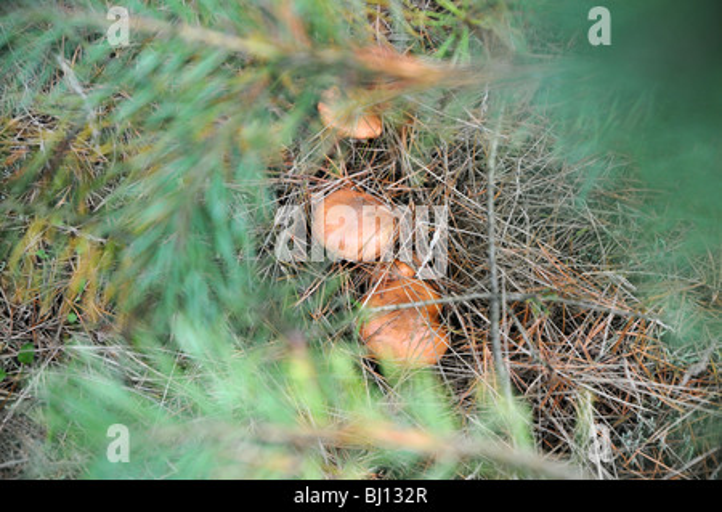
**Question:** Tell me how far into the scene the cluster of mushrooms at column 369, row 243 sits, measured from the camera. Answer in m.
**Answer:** 0.535

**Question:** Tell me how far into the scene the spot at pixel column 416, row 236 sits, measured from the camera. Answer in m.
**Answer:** 0.568

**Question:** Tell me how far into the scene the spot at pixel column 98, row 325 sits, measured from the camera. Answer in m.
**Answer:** 0.565

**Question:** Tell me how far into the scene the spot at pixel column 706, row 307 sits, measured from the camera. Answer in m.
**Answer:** 0.543

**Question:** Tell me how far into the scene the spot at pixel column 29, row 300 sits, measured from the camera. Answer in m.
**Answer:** 0.572

